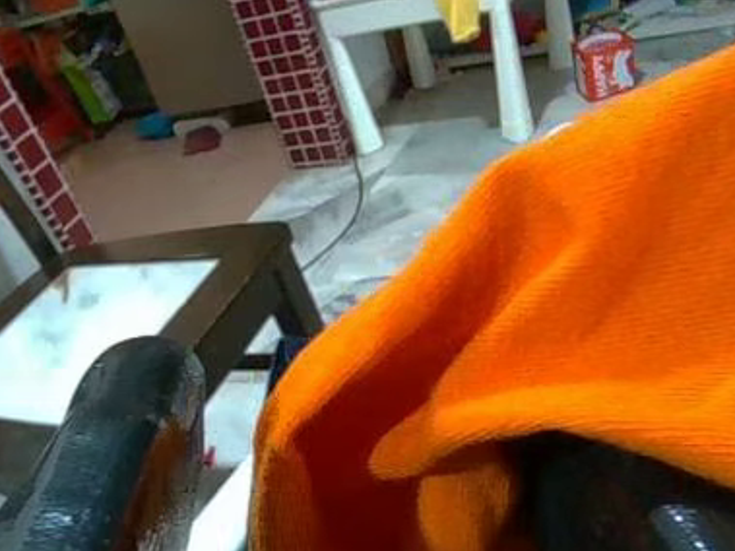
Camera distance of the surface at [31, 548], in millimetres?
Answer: That's 59 millimetres.
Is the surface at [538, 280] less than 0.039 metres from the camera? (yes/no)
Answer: no
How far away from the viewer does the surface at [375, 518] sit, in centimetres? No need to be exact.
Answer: Approximately 9 centimetres.
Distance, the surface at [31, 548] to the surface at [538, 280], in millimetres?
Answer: Estimated: 54 millimetres.
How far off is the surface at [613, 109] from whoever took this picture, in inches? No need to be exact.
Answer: Roughly 3 inches.
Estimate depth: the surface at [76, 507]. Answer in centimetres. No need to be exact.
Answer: It's 6 centimetres away.
